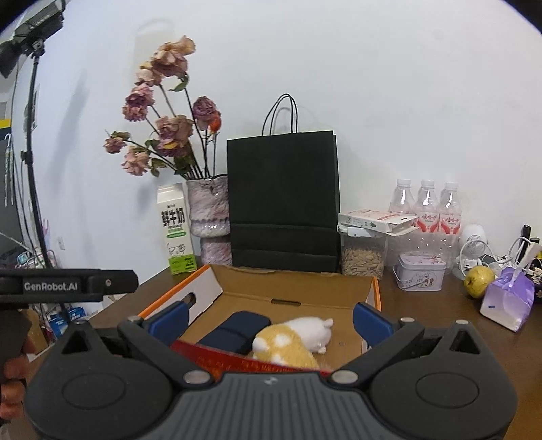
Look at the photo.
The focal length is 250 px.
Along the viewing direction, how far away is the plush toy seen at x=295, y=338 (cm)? 30.3
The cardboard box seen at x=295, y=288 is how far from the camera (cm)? 46.6
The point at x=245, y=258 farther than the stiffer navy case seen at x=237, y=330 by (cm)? 26.1
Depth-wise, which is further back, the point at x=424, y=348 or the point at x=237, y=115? point at x=237, y=115
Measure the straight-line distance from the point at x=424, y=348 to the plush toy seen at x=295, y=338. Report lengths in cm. 24.3
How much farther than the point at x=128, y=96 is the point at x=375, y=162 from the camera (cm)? 14.5
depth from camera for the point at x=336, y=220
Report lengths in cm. 51.1
